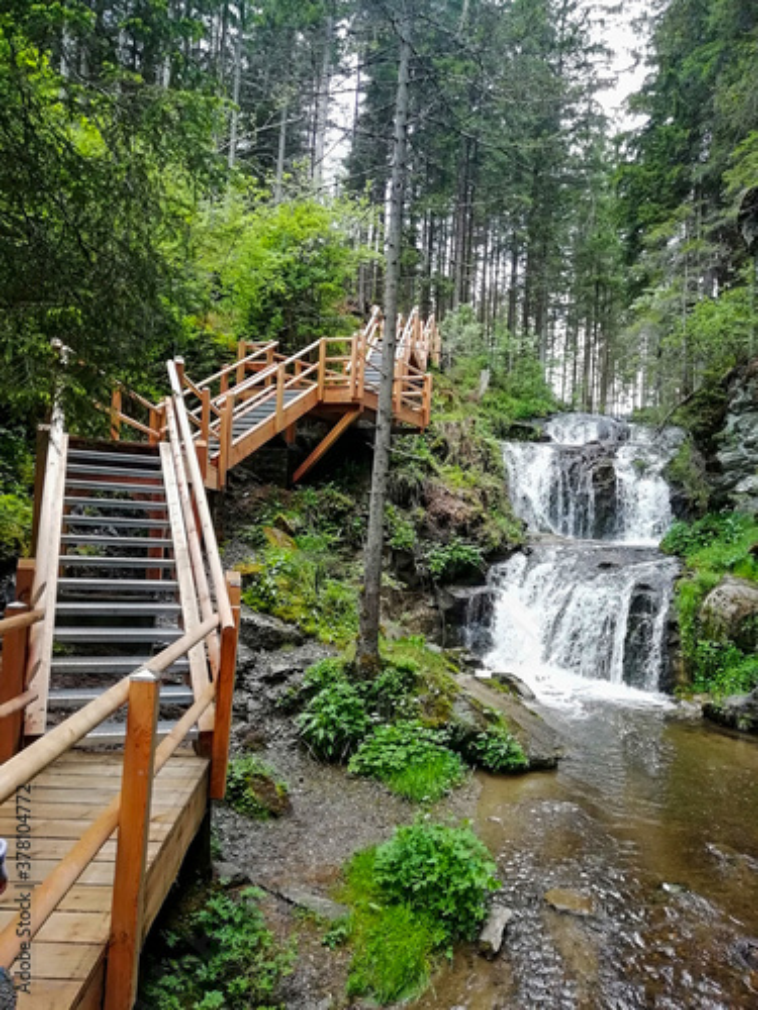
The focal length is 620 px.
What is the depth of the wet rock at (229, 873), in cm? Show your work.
Opposite edges: (212, 875), (248, 875)
Physical size ≈ 24.4 cm
Apparent size = 248 - 212 = 36 px
Depth = focal length · physical size / apparent size = 620 · 24.4 / 36 = 420.2 cm
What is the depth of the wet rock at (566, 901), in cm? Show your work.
Opposite edges: (544, 896), (593, 905)
Physical size ≈ 37.8 cm
Apparent size = √((593 - 544)² + (905 - 896)²) = 50 px
Depth = focal length · physical size / apparent size = 620 · 37.8 / 50 = 468.7 cm
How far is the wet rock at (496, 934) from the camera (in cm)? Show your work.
Opposite edges: (503, 905), (485, 957)
Physical size ≈ 36.2 cm
Apparent size = √((503 - 485)² + (957 - 905)²) = 55 px
Depth = focal length · physical size / apparent size = 620 · 36.2 / 55 = 408.1 cm
